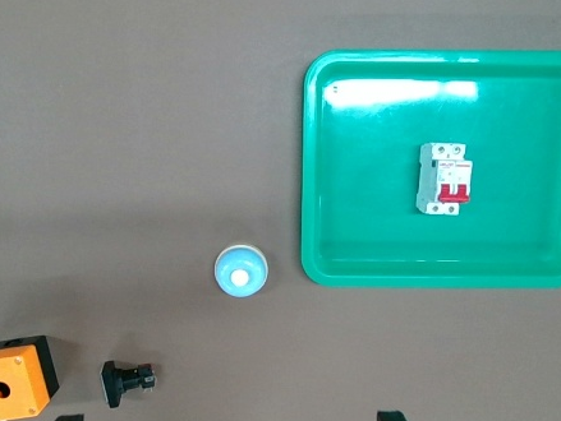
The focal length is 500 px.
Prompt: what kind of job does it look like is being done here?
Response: sorting electrical parts, it seems

Prompt: Is the spot at column 548, row 10 nearer than 110cm to the camera or not? Return a boolean.
Response: true

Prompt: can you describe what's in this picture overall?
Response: it's a top-down view of a grey surface with a green tray on the right holding a white breaker-like device with red switches. a round blue and white object sits to the left of the tray, and a small black part and an orange and black box are near the bottom left. the edges of a couple of dark things just show along the bottom.

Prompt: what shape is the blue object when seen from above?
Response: round

Prompt: If I drew a straight line from the spot at column 524, row 311 to the spot at column 215, row 329, how long would it be?
Response: about 38.5cm

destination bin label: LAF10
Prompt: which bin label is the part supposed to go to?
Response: LAF10

Prompt: How much distance lies between the green tray at column 326, row 254 and the spot at column 547, row 129, point to point?
Response: about 29.1cm

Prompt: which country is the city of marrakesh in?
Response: morocco

